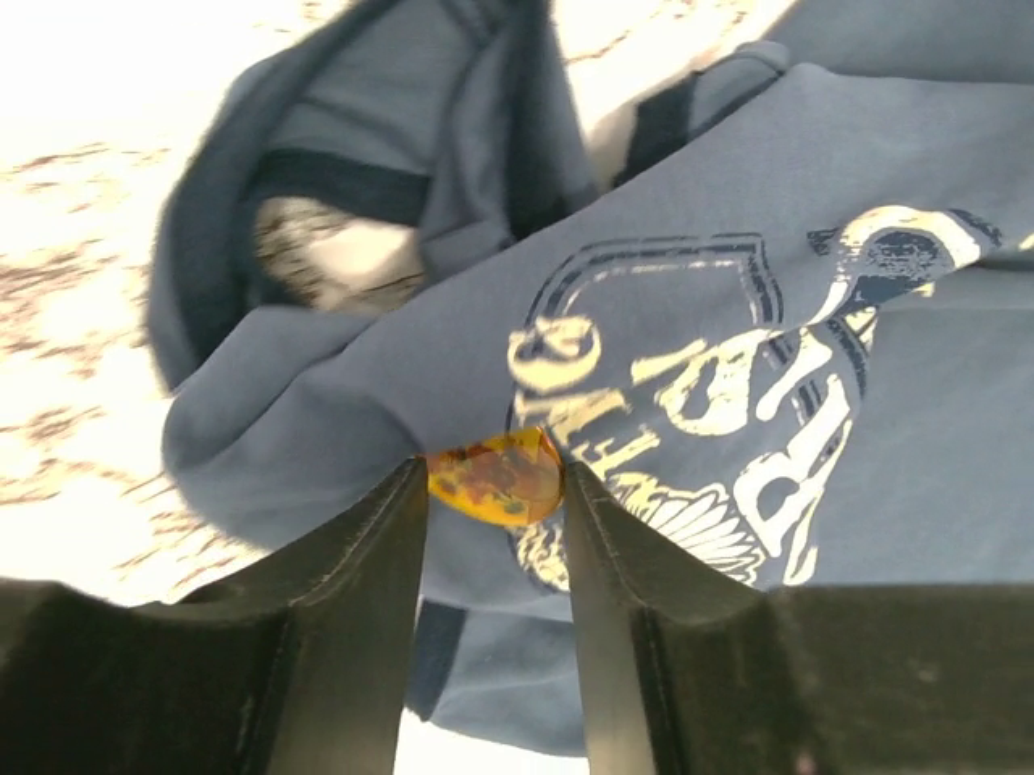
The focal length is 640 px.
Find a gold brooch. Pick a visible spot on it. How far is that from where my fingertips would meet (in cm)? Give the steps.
Where the fingertips would meet: at (494, 475), depth ≈ 14.9 cm
Gold brooch: at (501, 472), depth ≈ 13.6 cm
Forward = object depth - fingertip depth = 13.6 - 14.9 = -1.3 cm
Right of the fingertips ≈ 0.2 cm
Down from the fingertips ≈ -0.2 cm
Total distance = sqrt(forward^2 + right^2 + down^2) = sqrt((-1.3)^2 + 0.2^2 + (-0.2)^2) = 1.3 cm
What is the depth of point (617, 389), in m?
0.130
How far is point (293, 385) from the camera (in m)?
0.125
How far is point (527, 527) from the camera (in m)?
0.149
